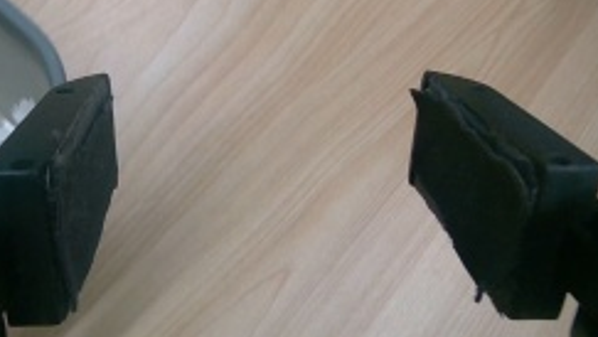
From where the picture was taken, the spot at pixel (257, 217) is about 24.2 centimetres away.
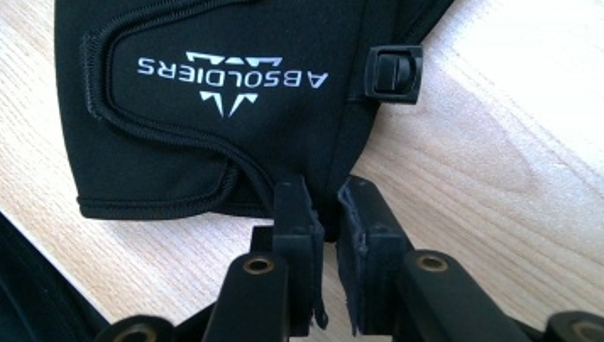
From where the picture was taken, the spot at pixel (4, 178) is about 13.0 centimetres away.
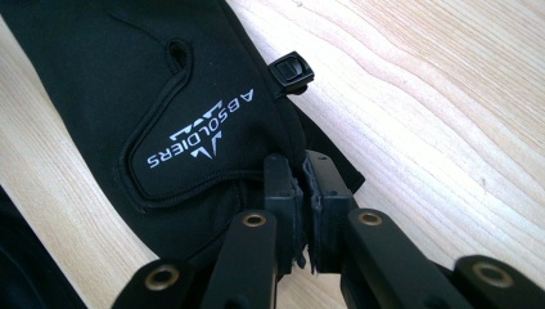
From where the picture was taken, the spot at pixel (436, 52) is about 18.4 centimetres away.
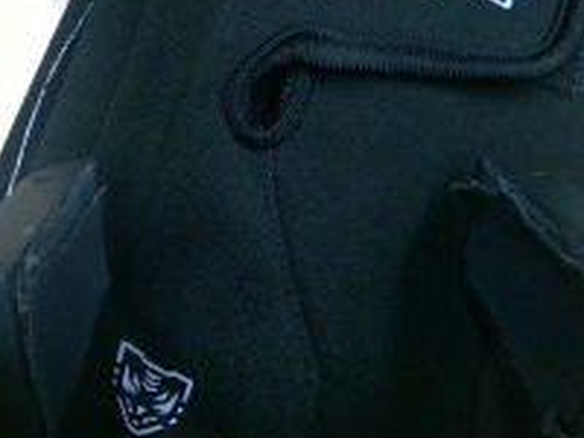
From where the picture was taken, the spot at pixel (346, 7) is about 8.9 centimetres away.
